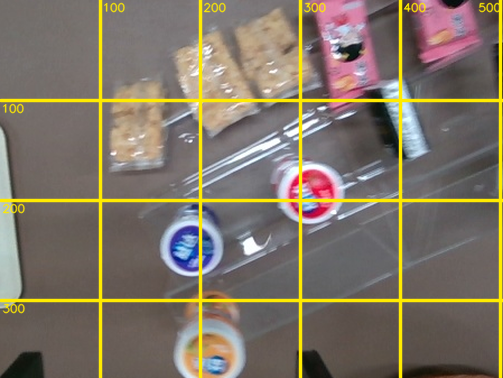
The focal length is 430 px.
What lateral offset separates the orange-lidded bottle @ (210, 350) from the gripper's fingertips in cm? right: 1.6 cm
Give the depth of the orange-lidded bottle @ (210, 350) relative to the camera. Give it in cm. 35.4 cm
